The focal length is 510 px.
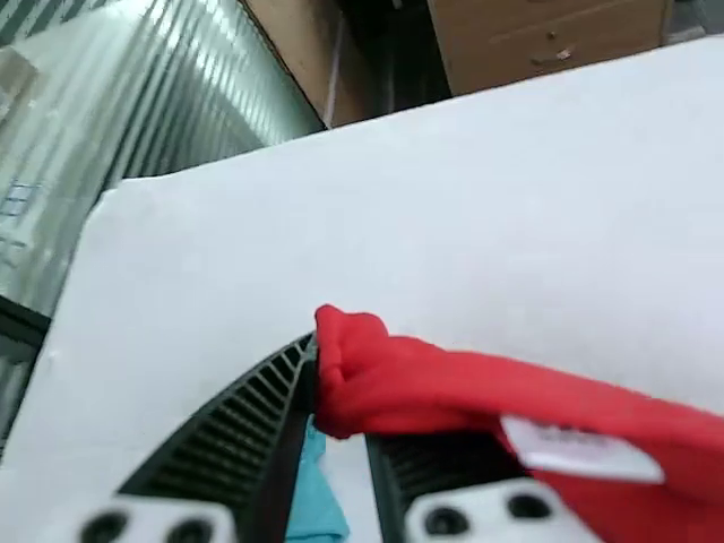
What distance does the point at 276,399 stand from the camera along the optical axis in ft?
0.352

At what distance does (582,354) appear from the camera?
0.346 metres

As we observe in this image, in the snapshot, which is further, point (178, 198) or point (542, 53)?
point (542, 53)

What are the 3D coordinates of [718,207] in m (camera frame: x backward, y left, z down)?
(-0.365, -0.255, -0.045)

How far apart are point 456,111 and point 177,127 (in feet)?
2.102

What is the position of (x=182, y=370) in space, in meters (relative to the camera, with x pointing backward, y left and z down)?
(-0.465, 0.162, 0.090)

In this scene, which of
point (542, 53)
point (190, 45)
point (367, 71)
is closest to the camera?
point (190, 45)

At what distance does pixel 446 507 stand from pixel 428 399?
0.079 feet

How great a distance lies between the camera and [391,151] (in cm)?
51.6

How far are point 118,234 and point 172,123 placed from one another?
424 millimetres

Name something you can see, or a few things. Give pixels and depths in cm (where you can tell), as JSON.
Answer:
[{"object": "teal shirt", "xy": [311, 508], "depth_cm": 33.0}, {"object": "red shirt", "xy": [509, 395]}]

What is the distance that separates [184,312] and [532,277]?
1.066 ft

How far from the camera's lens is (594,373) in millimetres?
338

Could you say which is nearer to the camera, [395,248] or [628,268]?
[628,268]

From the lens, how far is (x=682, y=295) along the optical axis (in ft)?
1.125

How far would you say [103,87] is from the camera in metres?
0.813

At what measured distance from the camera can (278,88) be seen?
1367mm

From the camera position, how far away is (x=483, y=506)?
0.245ft
